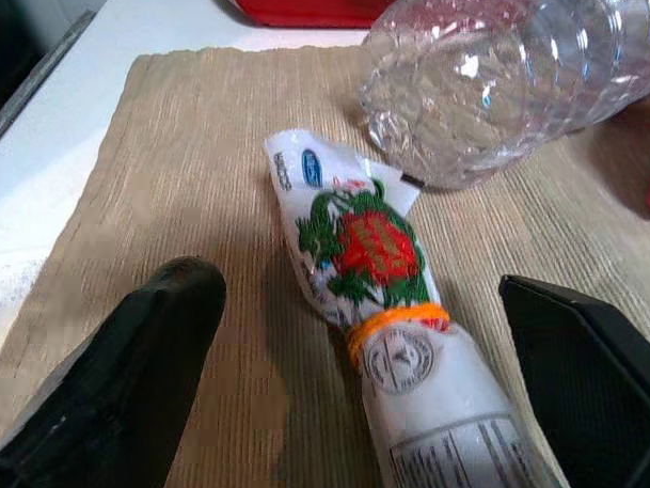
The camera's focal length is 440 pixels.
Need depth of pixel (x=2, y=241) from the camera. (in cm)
14.4 cm

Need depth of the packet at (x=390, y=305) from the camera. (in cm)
9.9 cm

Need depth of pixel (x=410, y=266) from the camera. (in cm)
10.6 cm

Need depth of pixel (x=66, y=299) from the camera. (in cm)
12.9 cm

